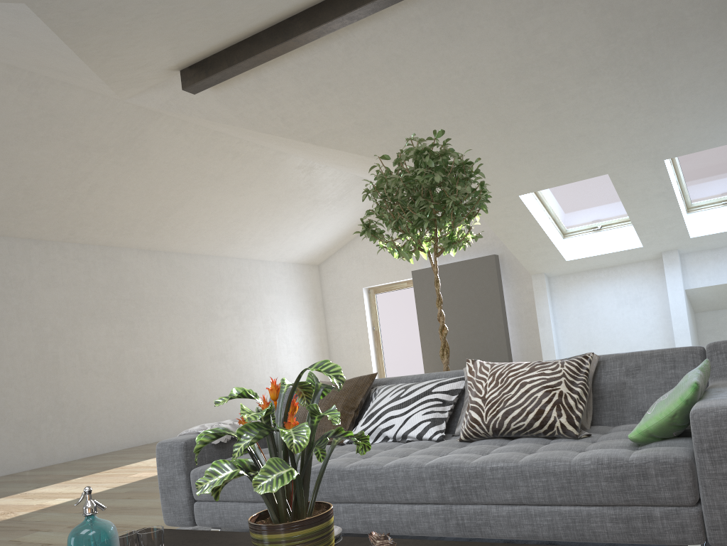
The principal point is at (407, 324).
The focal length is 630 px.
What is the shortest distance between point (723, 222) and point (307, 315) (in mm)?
7369

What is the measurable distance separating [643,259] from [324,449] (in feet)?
26.4

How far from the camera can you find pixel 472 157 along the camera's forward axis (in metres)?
6.88

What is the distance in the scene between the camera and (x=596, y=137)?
644 centimetres

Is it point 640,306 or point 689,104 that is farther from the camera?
point 640,306

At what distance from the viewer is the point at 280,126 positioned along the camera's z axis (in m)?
6.60

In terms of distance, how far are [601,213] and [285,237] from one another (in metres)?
5.28

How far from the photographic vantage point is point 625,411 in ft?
8.42

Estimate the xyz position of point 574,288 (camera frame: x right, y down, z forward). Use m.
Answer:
(2.47, -0.54, 9.34)

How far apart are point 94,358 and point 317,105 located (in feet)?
15.1

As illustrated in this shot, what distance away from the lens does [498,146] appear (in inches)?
263

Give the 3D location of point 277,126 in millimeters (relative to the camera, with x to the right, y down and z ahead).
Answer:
(-1351, -2081, 6592)

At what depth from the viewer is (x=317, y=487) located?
1463 millimetres

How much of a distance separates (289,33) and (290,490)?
185 inches

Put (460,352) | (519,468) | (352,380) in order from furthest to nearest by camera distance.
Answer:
(460,352) → (352,380) → (519,468)

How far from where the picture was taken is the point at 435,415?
2799mm

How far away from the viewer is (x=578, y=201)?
8.24 meters

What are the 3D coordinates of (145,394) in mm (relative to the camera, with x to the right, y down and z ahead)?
(-3682, 967, 8858)

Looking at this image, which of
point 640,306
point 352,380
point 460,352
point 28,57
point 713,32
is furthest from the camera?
point 460,352

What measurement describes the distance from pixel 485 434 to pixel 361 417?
904mm

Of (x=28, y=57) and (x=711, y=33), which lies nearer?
(x=28, y=57)

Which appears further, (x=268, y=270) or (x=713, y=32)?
(x=268, y=270)

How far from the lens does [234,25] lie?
4870mm
